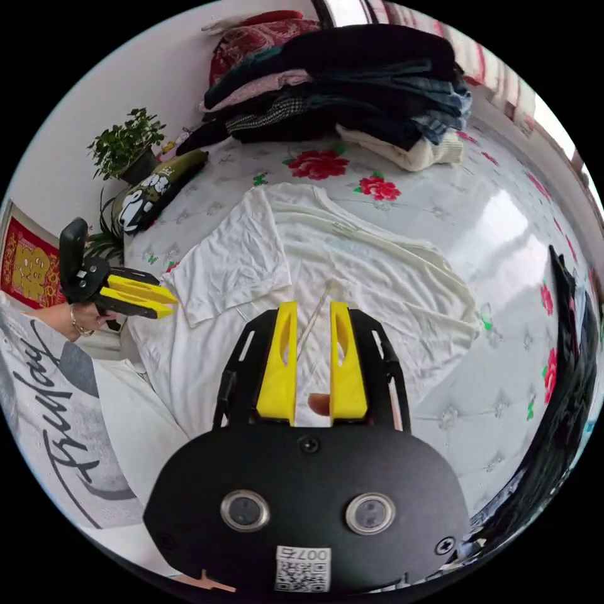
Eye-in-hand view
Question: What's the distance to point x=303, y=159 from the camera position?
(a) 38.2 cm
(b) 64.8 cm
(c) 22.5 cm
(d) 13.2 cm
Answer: (a)

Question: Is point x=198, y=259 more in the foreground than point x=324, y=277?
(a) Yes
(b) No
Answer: (b)

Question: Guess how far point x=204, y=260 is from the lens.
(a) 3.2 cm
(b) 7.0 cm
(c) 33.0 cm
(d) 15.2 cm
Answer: (c)

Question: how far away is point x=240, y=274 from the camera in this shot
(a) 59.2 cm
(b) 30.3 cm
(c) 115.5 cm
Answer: (b)

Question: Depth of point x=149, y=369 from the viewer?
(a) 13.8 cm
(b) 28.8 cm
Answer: (b)

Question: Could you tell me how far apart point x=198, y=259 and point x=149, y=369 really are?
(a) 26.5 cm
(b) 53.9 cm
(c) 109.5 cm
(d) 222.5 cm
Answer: (a)

